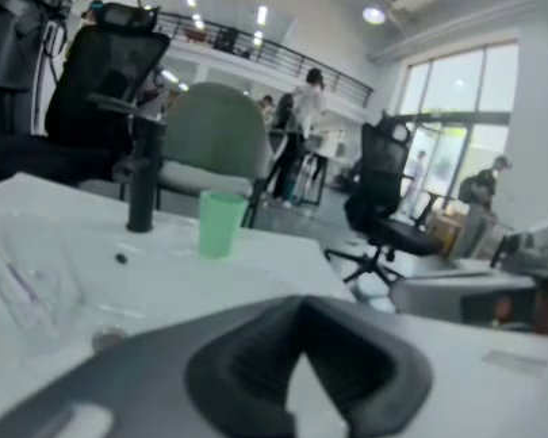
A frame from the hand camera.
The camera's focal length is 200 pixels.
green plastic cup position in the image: (222, 223)
